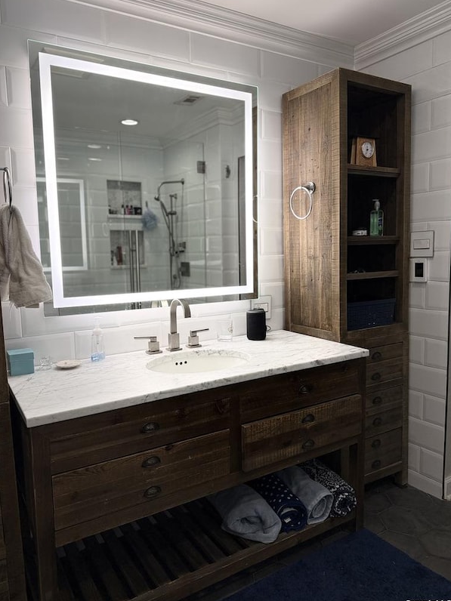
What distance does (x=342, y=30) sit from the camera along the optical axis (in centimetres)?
245

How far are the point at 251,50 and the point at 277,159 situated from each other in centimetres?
57

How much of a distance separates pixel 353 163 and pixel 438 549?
1853 millimetres

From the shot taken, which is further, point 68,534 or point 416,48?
point 416,48

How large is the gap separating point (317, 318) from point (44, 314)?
1.32 metres

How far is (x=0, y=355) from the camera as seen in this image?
1.45 m

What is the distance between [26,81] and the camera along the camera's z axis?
1809 mm

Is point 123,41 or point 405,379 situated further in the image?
point 405,379

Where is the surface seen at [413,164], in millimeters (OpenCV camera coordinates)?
(1018, -738, 2474)

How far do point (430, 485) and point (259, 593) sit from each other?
3.93 feet

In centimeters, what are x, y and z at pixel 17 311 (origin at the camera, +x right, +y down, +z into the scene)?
(-84, 4, 186)

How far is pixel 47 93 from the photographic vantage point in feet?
6.07

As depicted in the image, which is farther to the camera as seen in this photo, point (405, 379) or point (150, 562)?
point (405, 379)

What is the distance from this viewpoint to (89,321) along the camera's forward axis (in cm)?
203

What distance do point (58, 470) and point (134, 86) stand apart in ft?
5.34

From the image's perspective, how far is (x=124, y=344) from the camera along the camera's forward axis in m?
2.12

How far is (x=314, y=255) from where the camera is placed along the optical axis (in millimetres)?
2360

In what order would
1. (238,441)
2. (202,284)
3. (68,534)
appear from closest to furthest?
(68,534) → (238,441) → (202,284)

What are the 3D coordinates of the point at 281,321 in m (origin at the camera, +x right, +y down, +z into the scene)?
(0.32, 0.12, 2.60)

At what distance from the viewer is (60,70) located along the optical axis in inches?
73.8

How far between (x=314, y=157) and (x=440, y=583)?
195cm

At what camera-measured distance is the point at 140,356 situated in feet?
6.70

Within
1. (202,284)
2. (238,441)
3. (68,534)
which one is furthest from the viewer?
(202,284)
